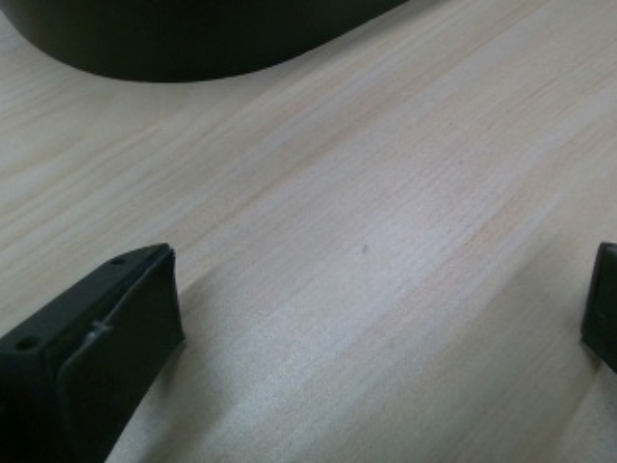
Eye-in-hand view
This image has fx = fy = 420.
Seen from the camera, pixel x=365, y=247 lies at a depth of 0.108 meters.
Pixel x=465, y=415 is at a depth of 0.089 meters.
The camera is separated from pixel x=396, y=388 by 0.093 meters.
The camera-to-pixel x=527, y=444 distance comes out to 0.086 meters.
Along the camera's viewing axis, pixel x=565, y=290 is 0.099 meters out.
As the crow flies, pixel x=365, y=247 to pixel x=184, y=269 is 0.046 meters.
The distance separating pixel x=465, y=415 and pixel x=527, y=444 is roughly 0.014 meters.
